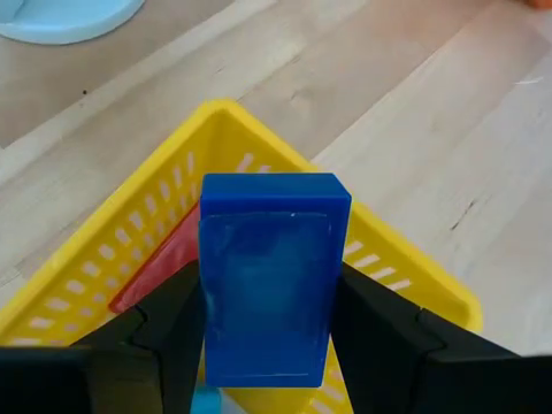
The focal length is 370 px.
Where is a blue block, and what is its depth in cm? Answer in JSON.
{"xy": [275, 214], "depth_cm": 8.5}
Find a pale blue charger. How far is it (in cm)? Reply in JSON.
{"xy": [47, 22], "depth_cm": 16.8}
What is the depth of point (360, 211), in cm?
13.6
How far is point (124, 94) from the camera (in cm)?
18.1
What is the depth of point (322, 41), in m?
0.21
